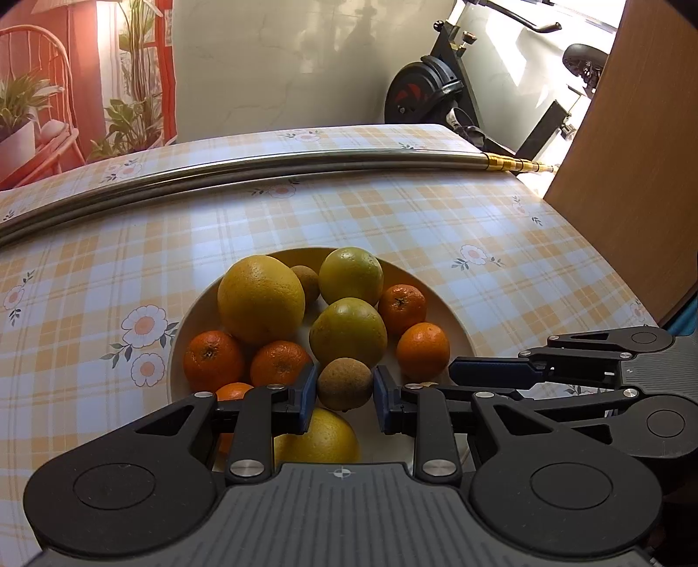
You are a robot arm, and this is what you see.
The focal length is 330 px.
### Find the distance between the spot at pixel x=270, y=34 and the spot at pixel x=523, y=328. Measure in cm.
136.9 centimeters

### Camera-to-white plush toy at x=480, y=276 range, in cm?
I can't tell, because I don't see any white plush toy.

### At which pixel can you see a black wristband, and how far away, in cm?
I don't see any black wristband in this image.

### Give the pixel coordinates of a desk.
x=436, y=227

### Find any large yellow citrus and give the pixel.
x=260, y=298

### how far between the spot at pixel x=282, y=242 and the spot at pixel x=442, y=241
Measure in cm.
16.0 centimeters

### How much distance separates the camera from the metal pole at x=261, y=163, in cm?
33.1 centimeters

